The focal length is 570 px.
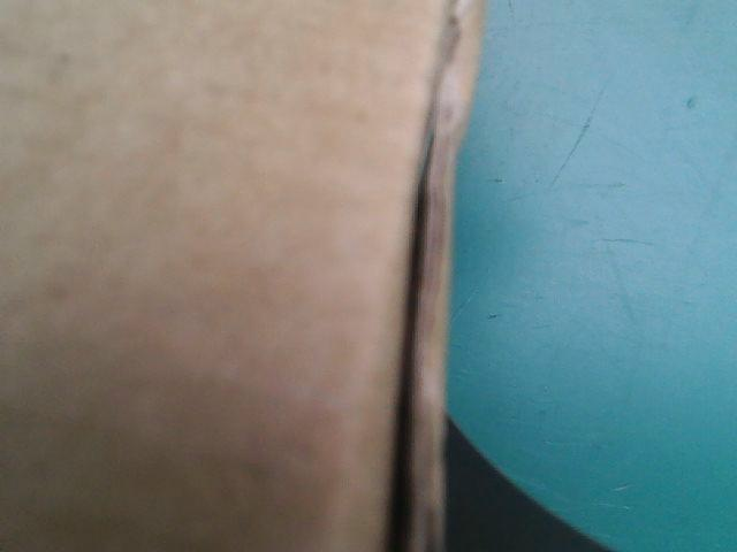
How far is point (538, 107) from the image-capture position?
214mm

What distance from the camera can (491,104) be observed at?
216mm

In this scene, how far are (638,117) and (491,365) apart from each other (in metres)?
0.11

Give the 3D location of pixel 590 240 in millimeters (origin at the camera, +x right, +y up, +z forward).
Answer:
(86, 3, 221)

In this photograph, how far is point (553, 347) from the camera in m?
0.23

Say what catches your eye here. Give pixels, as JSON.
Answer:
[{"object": "board", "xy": [209, 276]}]

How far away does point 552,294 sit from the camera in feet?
0.74

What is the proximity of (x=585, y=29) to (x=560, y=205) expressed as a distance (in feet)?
0.21

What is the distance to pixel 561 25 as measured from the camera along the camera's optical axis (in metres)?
0.21

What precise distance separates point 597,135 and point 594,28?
0.124 ft

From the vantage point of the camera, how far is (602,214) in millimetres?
218

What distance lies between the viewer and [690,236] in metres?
0.22

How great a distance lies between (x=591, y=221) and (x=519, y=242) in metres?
0.03

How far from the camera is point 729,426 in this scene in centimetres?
22.8

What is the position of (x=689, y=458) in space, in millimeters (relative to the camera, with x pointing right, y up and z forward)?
(131, -85, 233)
